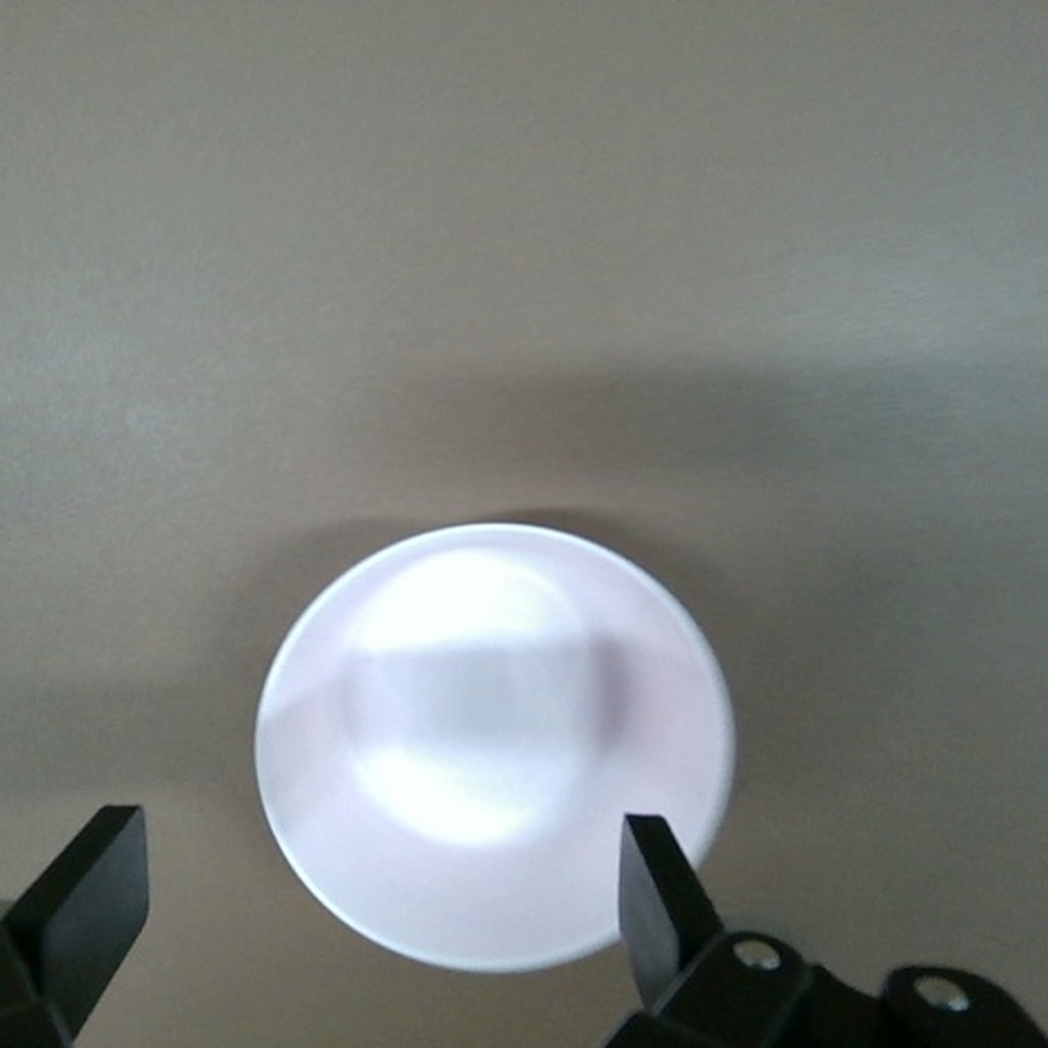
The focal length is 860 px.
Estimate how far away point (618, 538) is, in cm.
25.3
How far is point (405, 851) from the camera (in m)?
0.24
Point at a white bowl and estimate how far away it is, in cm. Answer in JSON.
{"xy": [491, 689], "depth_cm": 24.8}
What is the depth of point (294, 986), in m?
0.27
